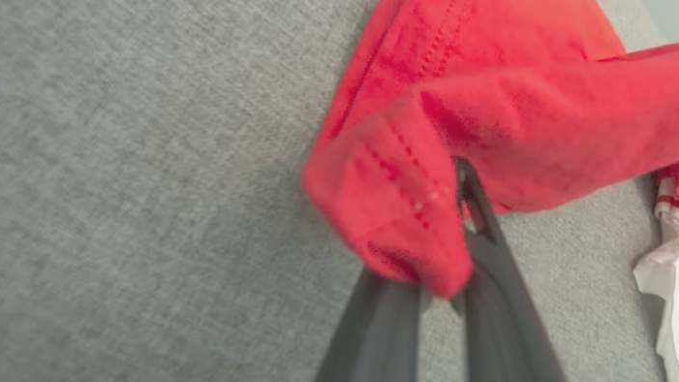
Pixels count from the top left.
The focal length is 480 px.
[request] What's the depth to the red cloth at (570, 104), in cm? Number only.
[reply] 10.2
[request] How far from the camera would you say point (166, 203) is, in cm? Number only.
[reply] 9.7
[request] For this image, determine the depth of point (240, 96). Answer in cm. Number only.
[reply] 10.8
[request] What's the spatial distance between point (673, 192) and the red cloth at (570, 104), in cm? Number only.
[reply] 14.0
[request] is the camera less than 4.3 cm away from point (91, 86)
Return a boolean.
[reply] false
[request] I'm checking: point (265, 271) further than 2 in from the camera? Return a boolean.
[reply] true
